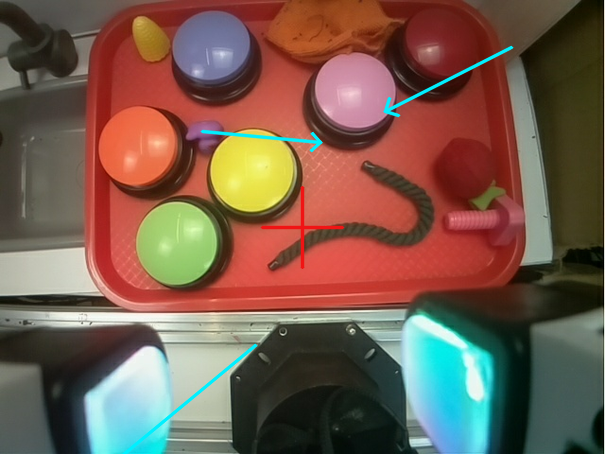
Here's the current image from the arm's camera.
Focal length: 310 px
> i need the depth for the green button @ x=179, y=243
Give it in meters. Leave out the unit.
0.260
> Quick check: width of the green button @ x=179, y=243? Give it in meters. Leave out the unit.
0.071
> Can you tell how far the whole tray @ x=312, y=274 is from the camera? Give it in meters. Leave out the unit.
0.302
